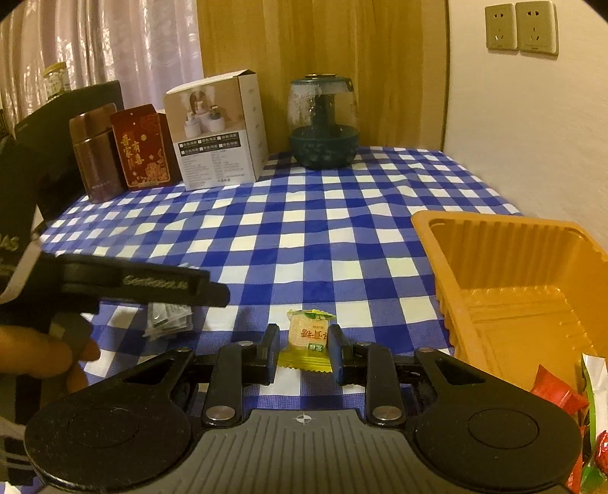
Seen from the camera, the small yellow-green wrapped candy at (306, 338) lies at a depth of 138 millimeters.
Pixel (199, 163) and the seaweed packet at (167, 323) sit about 327 millimeters from each other.
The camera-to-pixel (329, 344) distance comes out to 125 millimeters.
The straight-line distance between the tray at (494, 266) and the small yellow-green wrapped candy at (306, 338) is 196 millimeters.
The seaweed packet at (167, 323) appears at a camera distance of 210 millimeters.
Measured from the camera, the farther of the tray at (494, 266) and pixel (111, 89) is pixel (111, 89).
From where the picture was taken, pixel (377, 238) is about 310 millimeters away.
